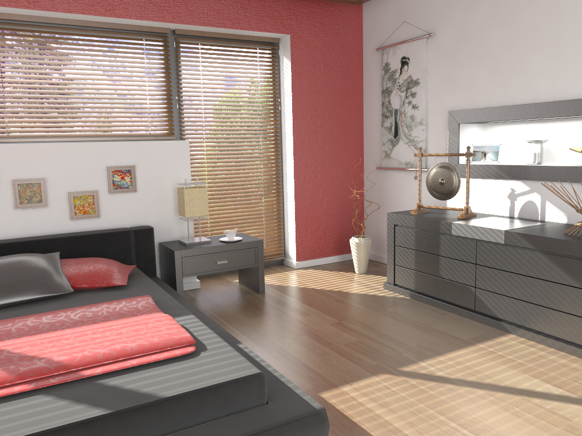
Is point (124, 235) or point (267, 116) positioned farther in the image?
point (267, 116)

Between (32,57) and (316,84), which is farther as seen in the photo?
(316,84)

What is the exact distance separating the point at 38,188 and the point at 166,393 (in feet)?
7.67

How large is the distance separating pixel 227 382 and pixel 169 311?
89 cm

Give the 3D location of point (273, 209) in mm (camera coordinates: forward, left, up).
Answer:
(4707, 167, 77)

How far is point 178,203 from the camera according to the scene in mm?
3841

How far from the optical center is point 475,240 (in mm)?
3185

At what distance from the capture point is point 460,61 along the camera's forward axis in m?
3.83

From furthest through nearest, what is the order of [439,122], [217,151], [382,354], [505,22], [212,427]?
[217,151] → [439,122] → [505,22] → [382,354] → [212,427]

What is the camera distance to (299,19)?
4442mm

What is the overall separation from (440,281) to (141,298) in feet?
6.49

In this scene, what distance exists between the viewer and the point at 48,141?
12.3 feet

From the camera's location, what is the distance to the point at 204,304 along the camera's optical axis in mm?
3692

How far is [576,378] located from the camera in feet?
7.87

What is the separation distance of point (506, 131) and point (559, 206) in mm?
820

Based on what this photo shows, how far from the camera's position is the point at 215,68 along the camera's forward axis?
436 cm

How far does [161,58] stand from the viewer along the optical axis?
407cm

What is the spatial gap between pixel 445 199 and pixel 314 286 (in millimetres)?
1239

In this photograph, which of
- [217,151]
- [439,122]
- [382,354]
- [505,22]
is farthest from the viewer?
[217,151]

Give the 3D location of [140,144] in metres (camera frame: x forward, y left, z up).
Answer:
(3.79, 1.13, 0.55)

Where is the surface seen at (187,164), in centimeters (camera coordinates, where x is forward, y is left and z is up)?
(398, 82, 42)

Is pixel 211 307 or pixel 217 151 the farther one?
pixel 217 151

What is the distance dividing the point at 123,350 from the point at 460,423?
1.38 metres
